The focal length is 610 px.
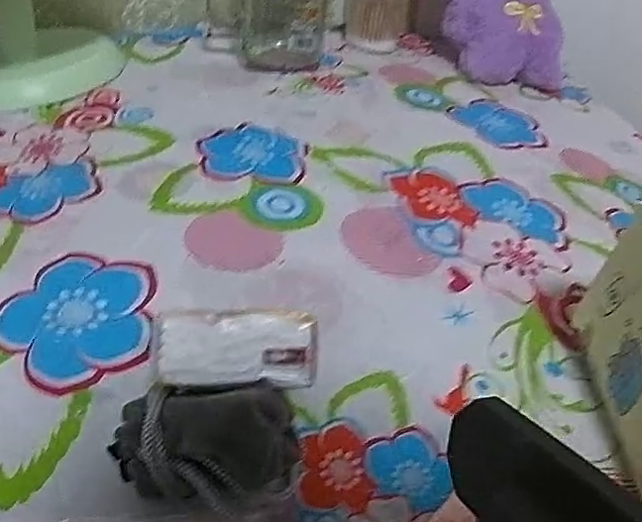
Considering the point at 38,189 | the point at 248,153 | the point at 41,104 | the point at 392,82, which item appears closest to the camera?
the point at 38,189

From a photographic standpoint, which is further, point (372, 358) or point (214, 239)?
point (214, 239)

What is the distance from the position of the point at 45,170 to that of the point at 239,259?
0.16 m

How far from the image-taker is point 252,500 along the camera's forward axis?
0.18 metres

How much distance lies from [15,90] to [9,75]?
0.84 inches

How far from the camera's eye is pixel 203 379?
0.18m

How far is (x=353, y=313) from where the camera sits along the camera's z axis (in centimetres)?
29.0

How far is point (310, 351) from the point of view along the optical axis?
0.19 metres

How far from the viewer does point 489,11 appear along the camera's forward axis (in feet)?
1.78

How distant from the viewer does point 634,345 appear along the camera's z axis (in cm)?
23.3

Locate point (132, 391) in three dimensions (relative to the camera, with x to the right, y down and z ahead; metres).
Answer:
(-0.077, 0.054, 0.238)

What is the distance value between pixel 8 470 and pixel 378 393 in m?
0.15

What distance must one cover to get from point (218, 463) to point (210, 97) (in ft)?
1.17

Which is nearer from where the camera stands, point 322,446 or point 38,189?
point 322,446

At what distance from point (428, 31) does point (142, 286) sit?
511 millimetres

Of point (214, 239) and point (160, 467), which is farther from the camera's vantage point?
point (214, 239)

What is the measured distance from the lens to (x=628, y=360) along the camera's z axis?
0.24m

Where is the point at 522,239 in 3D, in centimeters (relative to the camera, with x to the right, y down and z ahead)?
(12.3, -1.5, 35.9)

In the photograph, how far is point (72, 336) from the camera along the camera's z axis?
257 millimetres

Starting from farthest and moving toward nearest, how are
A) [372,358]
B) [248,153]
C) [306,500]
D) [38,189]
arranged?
1. [248,153]
2. [38,189]
3. [372,358]
4. [306,500]

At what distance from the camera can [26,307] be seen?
0.27m

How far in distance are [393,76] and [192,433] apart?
1.461 feet

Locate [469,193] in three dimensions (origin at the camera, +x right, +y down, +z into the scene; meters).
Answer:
(0.098, -0.045, 0.392)
